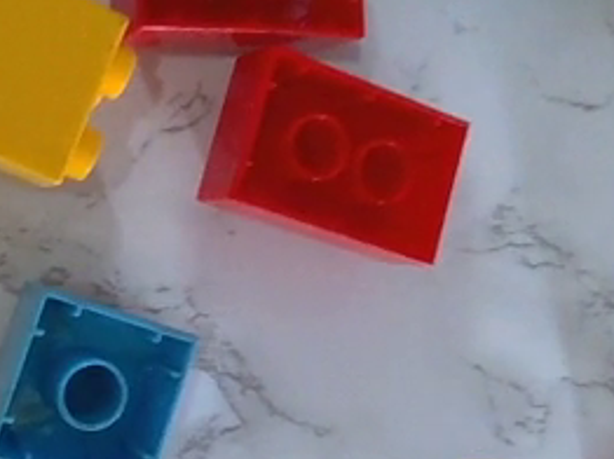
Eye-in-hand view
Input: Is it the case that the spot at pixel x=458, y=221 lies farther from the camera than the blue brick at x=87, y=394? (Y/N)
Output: Y
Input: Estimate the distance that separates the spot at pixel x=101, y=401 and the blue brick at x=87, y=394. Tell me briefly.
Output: Around 0.3 cm.
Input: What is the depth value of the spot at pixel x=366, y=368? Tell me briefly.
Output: Roughly 21.5 cm.
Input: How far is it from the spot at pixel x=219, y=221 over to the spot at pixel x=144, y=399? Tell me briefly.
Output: It comes to 4.5 cm.
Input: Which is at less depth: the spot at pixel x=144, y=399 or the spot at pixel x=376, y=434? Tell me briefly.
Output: the spot at pixel x=144, y=399
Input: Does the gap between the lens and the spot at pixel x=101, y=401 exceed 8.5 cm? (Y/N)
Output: Y
